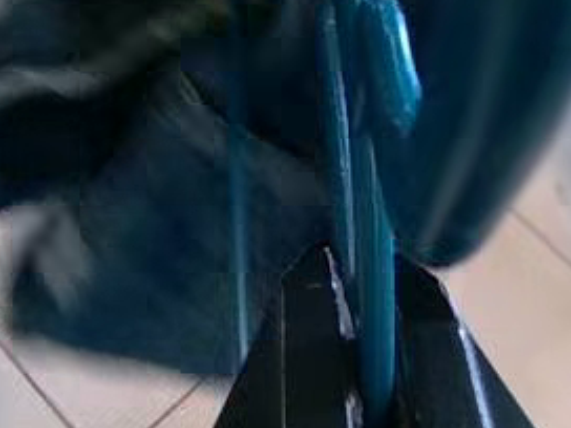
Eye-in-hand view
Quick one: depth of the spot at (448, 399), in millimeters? 74 mm
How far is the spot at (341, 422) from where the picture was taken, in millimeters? 72 mm
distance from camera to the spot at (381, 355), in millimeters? 75 mm
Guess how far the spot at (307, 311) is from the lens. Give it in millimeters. 81 mm
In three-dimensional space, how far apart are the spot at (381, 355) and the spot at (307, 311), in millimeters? 9 mm
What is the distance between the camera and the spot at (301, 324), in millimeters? 79 mm
